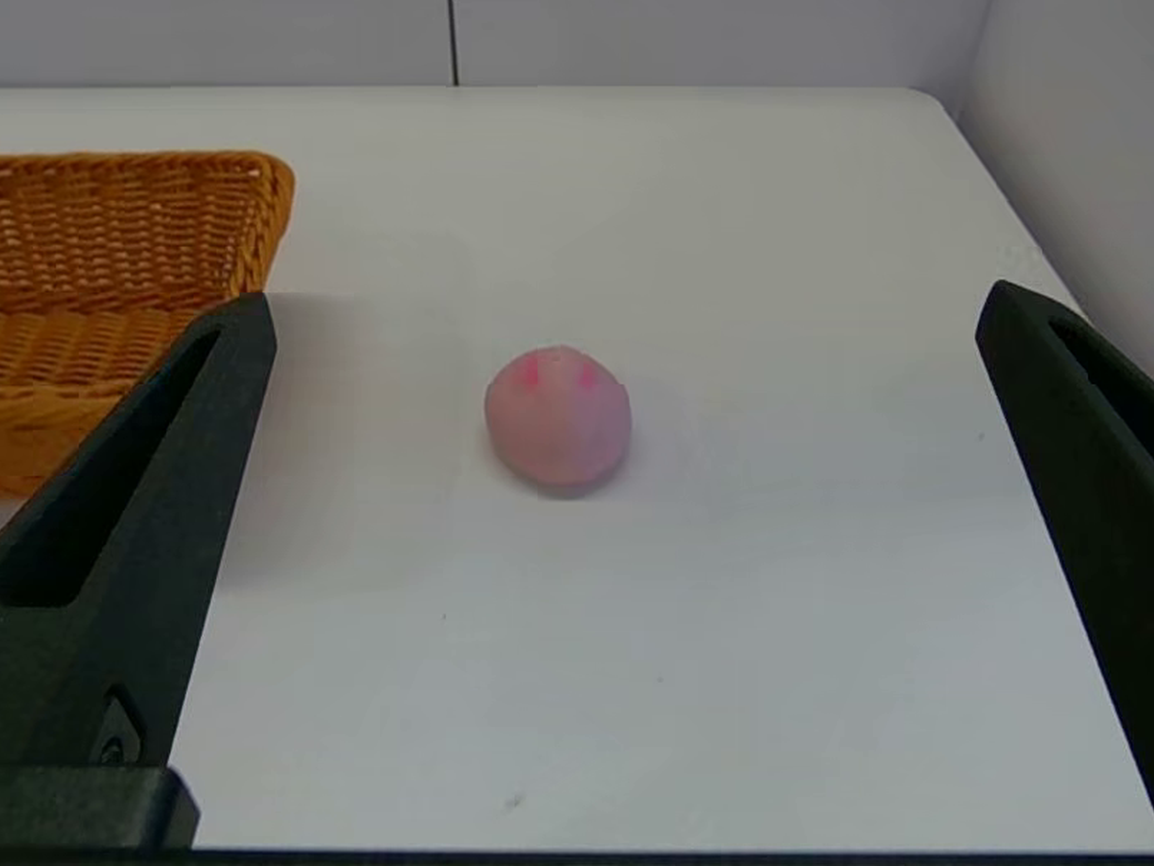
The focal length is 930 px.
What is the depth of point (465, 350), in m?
0.462
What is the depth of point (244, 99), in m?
0.701
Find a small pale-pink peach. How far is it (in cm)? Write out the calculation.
Location: (559, 415)
Edges: (503, 369), (616, 473)
Span in the image = sqrt((616 - 503)**2 + (473 - 369)**2) = 154 px
Actual span ~ 6.2 cm
Depth = focal length * actual span / span in the image = 930 * 6.2 / 154 = 37.4 cm
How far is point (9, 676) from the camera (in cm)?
6.9
